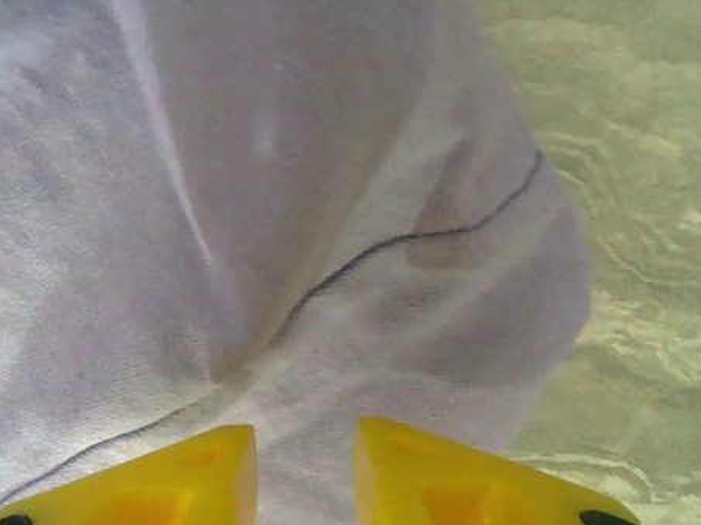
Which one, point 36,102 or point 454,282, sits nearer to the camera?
point 36,102

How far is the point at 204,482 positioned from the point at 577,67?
0.073 metres

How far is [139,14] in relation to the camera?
0.243ft

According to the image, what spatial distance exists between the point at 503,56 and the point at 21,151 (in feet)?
0.226

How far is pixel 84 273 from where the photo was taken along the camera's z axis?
0.307 feet

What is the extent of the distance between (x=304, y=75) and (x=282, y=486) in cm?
8.3

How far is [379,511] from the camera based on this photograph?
0.074 meters

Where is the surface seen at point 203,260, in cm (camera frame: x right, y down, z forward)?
(-2.3, 0.0, 9.4)

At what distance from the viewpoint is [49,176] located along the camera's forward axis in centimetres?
8.5

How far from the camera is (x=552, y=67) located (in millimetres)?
84

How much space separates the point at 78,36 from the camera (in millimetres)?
74

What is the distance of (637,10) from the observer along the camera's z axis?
8.1cm

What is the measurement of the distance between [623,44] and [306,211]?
4.9 centimetres

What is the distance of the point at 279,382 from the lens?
0.108m

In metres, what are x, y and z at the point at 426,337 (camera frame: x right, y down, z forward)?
(0.012, 0.012, 0.104)

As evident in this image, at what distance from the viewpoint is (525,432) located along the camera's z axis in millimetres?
123

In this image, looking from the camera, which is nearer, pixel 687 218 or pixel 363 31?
pixel 363 31

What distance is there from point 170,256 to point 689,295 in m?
0.087

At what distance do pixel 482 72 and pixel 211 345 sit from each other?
6.1 centimetres

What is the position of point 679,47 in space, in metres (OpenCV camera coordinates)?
(0.045, -0.030, 0.085)
